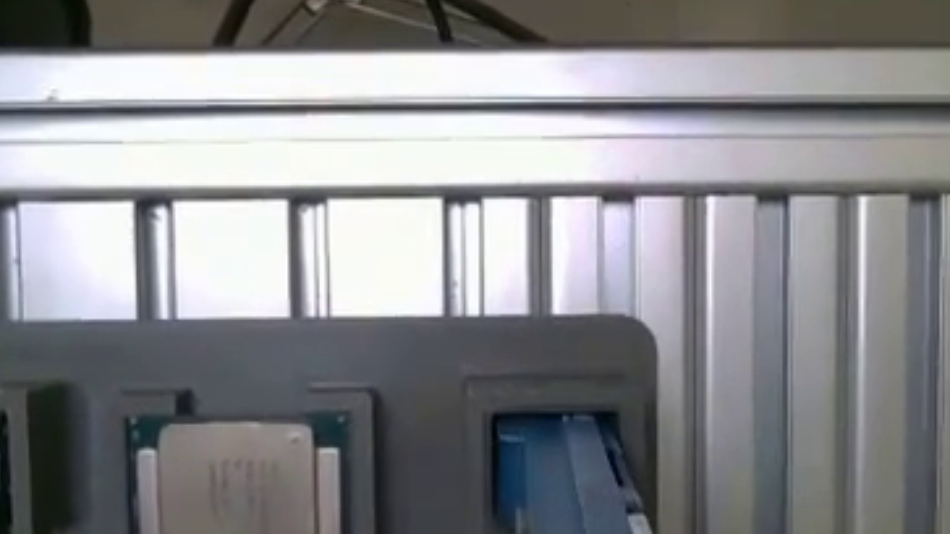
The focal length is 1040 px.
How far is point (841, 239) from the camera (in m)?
0.272
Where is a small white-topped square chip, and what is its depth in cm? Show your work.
Position in the image: (234, 482)
Opposite edges: (158, 509), (317, 509)
Size in pixels = 317 - 158 = 159 px
Actual size ≈ 3.6 cm
Distance from the camera = focal length × actual size / size in pixels = 1040 × 3.6 / 159 = 23.5 cm
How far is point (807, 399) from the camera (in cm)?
27.2
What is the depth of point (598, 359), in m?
0.241
